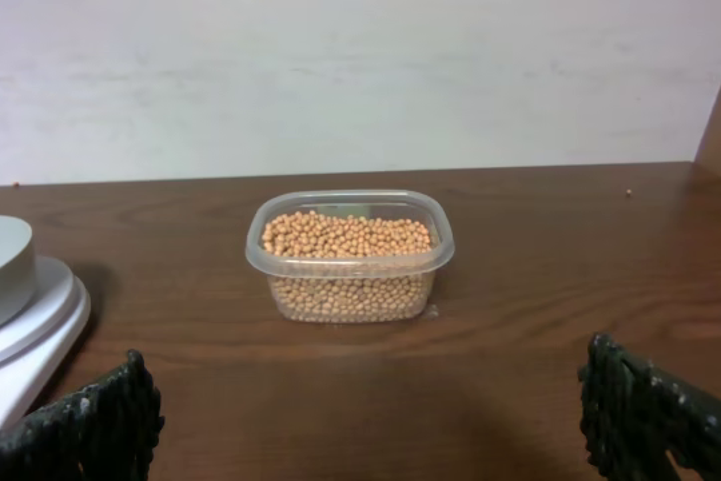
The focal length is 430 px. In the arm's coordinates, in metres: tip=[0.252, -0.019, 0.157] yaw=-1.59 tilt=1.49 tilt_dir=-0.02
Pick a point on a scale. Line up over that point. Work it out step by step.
Scale: pixel (16, 333)
Where the gripper would land: below the image
Error right in the image ≈ -0.237 m
Error up in the image ≈ 0.157 m
Image right, in the arm's axes = (cos(yaw), sin(yaw)) = (cos(-1.59), sin(-1.59)) = (-0.019, -1.000)
Image up, in the arm's axes = (-sin(yaw), cos(yaw)) = (1.000, -0.019)
Move = error right * image right + error up * image up = -0.237 * (-0.019, -1.000) + 0.157 * (1.000, -0.019) = (0.162, 0.234) m
New position = tip + move = (0.252, -0.019) + (0.162, 0.234) = (0.414, 0.215) m
Length of the move = sqrt(0.162^2 + 0.234^2) = 0.285 m
Lined up already (within 0.02 m)? 0.285 >= 0.02, so no
